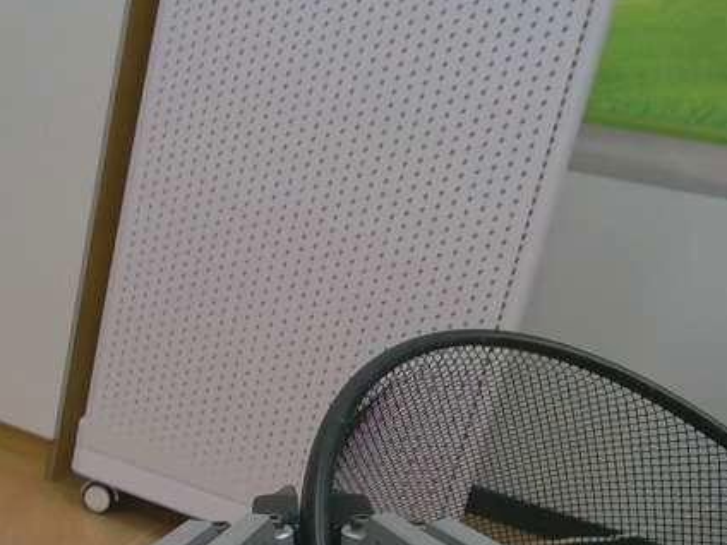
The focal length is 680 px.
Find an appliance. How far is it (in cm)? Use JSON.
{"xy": [359, 204], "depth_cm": 84.2}
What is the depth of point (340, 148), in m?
0.840
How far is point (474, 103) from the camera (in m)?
0.786
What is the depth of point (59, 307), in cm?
103.9
